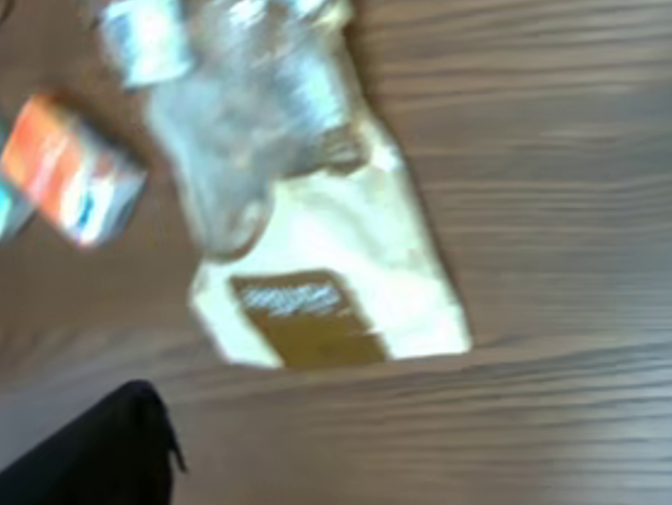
longest dimension the orange packet
Roughly 0.079 m at its longest.
What's the camera depth reading for the orange packet?
It's about 0.412 m away.
